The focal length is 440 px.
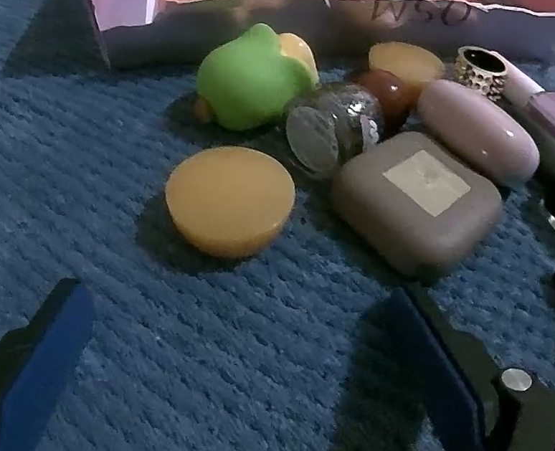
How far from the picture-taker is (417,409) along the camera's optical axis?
10.6 centimetres

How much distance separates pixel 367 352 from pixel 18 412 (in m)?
0.087

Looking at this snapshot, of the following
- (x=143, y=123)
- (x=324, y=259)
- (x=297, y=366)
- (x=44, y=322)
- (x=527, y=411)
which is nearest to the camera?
(x=527, y=411)

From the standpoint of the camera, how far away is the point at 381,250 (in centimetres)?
13.1

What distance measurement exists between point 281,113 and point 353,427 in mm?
111

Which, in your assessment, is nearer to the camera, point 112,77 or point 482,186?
point 482,186

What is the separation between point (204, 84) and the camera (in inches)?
6.19

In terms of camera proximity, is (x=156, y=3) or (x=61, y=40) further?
(x=156, y=3)

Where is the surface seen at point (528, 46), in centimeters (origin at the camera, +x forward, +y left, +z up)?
(23.0, -16.1, 10.5)

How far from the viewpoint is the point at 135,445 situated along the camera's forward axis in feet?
0.307

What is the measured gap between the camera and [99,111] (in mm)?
172

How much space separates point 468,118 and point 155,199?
112 millimetres

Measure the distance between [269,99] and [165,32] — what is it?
0.210 ft

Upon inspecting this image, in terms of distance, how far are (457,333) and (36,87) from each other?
0.658 ft

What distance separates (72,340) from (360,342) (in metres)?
0.075

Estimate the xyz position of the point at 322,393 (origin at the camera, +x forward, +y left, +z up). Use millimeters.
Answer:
(107, -12, -43)

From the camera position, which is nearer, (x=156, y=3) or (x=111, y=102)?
(x=111, y=102)

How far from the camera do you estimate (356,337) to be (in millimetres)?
119

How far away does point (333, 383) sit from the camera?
0.110 metres

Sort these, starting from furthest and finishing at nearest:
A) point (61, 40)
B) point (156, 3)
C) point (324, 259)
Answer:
point (156, 3) > point (61, 40) > point (324, 259)

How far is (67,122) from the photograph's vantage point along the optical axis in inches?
6.55

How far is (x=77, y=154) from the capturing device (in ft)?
0.508

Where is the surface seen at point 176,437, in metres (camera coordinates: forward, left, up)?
(0.096, 0.023, -0.052)
